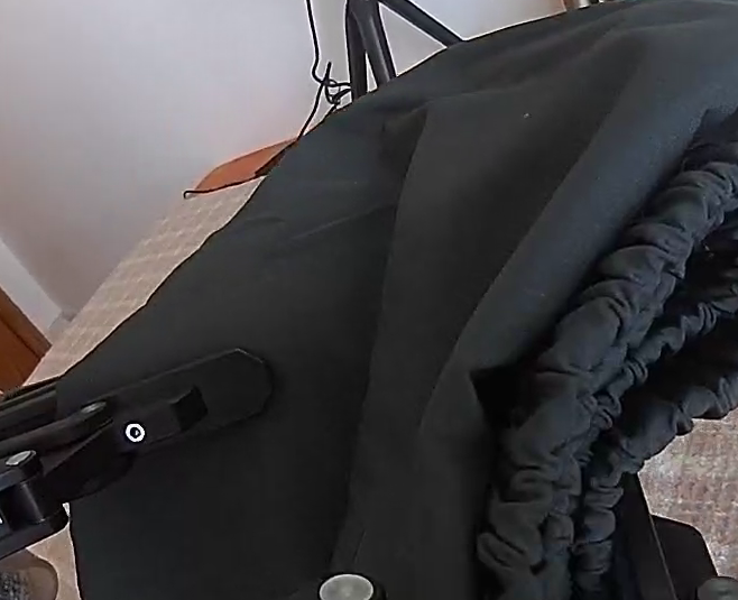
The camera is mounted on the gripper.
Relative to pixel (504, 518), pixel (91, 231) is further back by 136.5 cm.
Pixel (608, 572) has a depth from the camera of 8.2 cm.
Pixel (697, 162) sits 9.2 cm from the camera.
Of pixel (77, 357) and pixel (77, 89), the more distant from the viewpoint is pixel (77, 89).
The distance from the camera to pixel (457, 15) is 61.9 cm.
